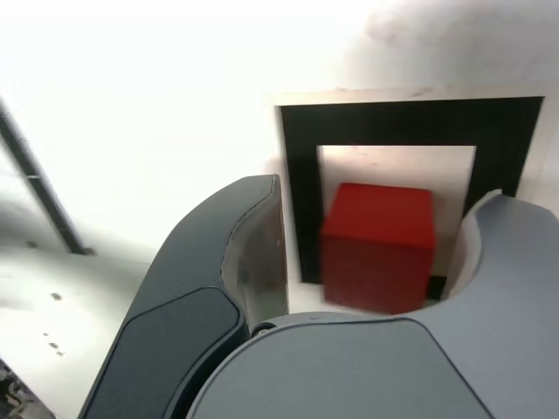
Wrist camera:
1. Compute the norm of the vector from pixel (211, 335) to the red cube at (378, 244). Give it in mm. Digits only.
76
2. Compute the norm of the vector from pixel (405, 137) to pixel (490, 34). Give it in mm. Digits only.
43
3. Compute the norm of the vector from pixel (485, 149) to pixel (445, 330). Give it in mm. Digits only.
100
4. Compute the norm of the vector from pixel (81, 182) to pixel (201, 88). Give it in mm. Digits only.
115
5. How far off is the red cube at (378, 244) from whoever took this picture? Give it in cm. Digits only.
12.3
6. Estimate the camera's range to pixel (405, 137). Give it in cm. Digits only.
13.8
